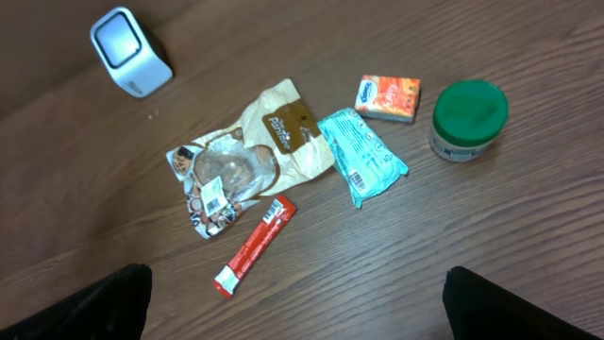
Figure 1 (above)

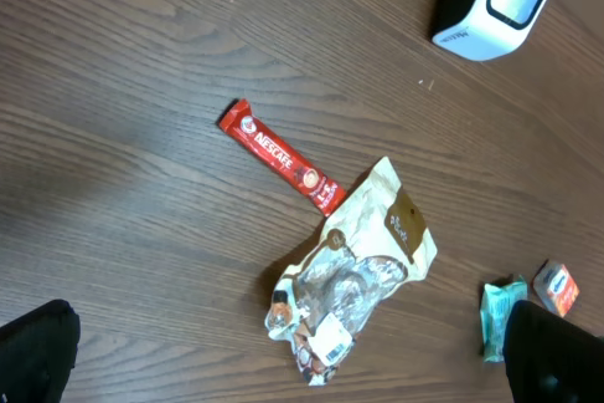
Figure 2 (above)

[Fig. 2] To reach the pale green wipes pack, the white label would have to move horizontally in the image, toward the right.
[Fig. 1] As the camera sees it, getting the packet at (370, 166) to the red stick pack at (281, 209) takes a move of 11 centimeters to the left, 6 centimeters down and 4 centimeters forward.
